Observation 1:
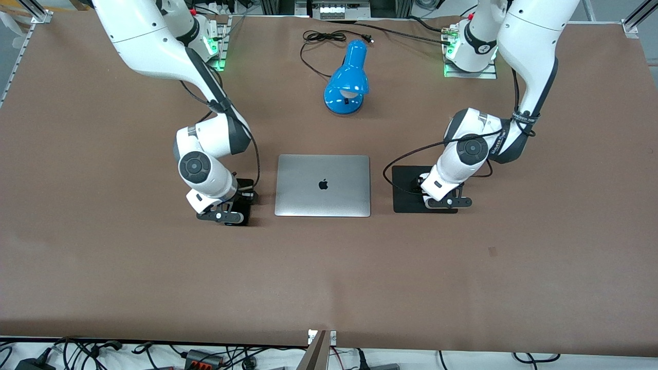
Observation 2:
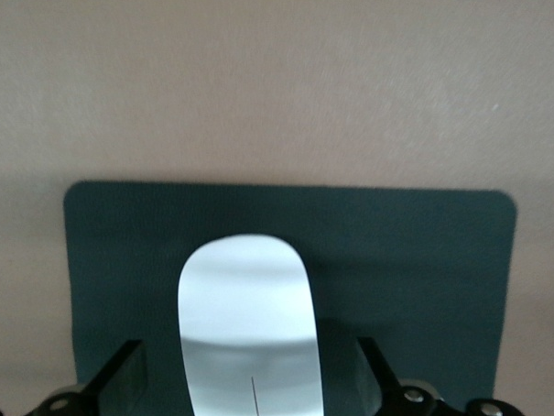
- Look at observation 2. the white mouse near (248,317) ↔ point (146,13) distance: 5 inches.
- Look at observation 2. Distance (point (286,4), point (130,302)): 6 inches.
